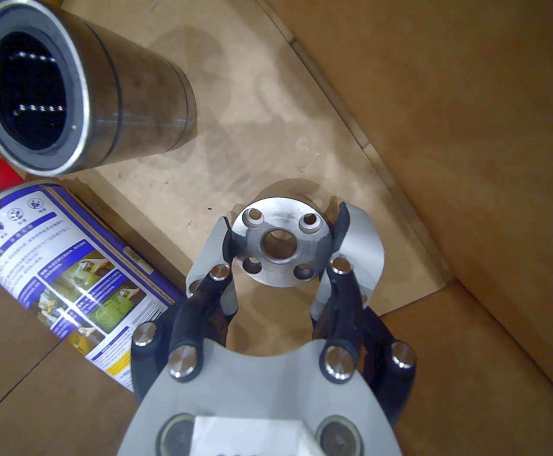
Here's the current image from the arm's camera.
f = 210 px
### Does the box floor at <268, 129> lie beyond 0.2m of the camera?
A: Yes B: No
B

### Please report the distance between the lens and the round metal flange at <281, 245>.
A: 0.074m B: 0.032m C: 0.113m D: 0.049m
C

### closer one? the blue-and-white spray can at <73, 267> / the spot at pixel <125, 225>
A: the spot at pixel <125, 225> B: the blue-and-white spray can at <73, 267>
B

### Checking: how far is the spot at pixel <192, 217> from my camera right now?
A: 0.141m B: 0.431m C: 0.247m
A

